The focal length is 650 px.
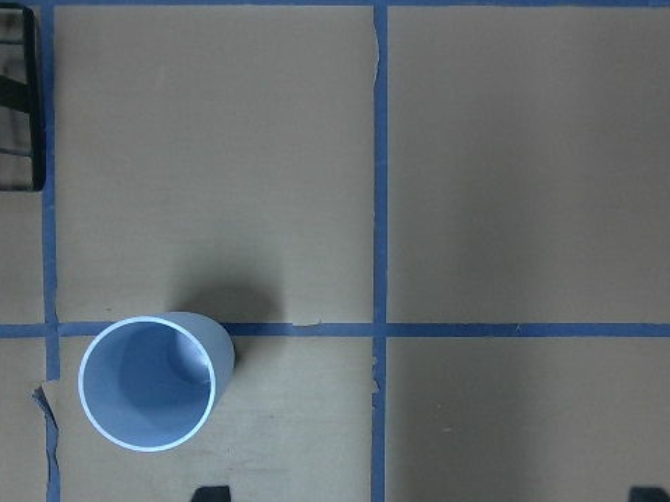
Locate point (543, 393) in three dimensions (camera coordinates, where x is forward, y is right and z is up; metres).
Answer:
(0.466, 0.153, -0.105)

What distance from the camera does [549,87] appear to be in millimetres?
461

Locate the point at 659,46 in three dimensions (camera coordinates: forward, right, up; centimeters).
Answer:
(45.5, 23.3, 14.7)

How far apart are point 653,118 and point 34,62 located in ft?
1.463

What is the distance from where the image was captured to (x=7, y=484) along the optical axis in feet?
1.625

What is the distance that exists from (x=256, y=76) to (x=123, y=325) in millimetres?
201

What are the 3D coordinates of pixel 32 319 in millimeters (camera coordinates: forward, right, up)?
(491, -222, -51)

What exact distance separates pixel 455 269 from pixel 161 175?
225 millimetres

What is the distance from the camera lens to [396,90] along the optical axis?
0.469m

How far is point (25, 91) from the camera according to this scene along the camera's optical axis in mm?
471

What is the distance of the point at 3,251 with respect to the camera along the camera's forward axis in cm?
49.1

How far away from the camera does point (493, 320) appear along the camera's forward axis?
1.534 feet

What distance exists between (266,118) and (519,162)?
18.6 cm

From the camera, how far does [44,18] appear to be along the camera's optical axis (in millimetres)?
484

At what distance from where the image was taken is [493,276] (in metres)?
0.467

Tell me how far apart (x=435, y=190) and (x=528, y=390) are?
162 millimetres

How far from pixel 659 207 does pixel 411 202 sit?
0.180 metres

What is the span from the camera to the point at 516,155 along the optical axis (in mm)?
464
